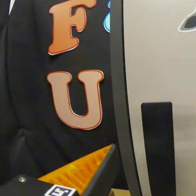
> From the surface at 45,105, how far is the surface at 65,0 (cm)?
around 62.4 cm
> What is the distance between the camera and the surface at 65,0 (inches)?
around 33.1 in
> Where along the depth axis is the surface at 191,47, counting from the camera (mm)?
around 181 mm
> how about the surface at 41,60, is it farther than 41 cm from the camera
yes
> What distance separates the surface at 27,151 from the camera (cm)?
around 96.4 cm
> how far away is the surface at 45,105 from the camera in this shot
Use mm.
around 970 mm
